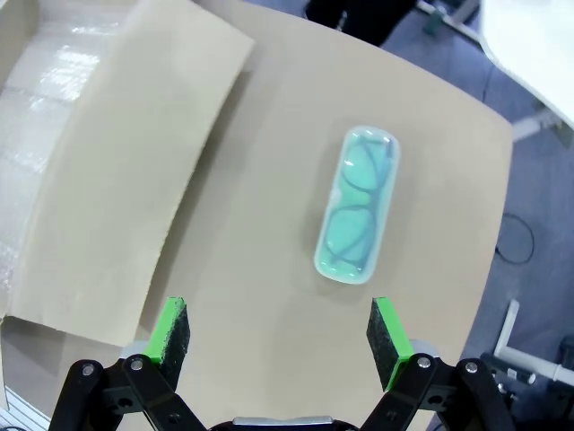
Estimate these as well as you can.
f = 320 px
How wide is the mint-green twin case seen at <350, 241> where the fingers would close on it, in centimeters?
In reality, the mint-green twin case seen at <350, 241> is 6.1 cm wide.
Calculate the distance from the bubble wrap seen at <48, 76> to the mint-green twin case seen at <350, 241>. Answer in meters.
From the bubble wrap seen at <48, 76> to the mint-green twin case seen at <350, 241> it is 0.427 m.
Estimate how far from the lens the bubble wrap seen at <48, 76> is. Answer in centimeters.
In camera coordinates, the bubble wrap seen at <48, 76> has a depth of 31.0 cm.
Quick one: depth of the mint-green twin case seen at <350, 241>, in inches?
The mint-green twin case seen at <350, 241> lies at roughly 12.3 in from the camera.
